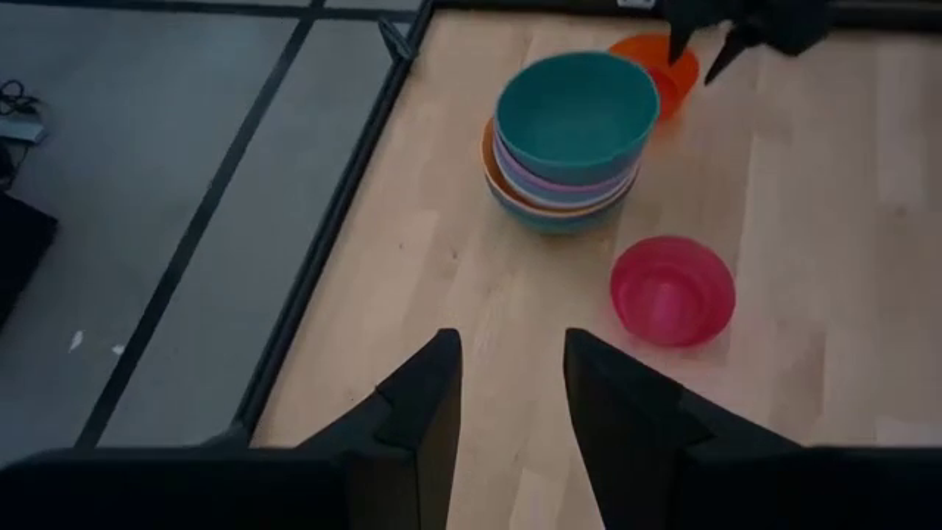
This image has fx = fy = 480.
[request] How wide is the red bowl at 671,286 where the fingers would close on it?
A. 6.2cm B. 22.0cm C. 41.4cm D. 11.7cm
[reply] D. 11.7cm
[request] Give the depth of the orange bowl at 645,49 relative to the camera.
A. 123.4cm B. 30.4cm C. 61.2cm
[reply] C. 61.2cm
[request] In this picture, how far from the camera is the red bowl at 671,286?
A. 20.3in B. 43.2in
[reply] A. 20.3in
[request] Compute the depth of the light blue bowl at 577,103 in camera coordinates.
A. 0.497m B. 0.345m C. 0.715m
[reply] A. 0.497m
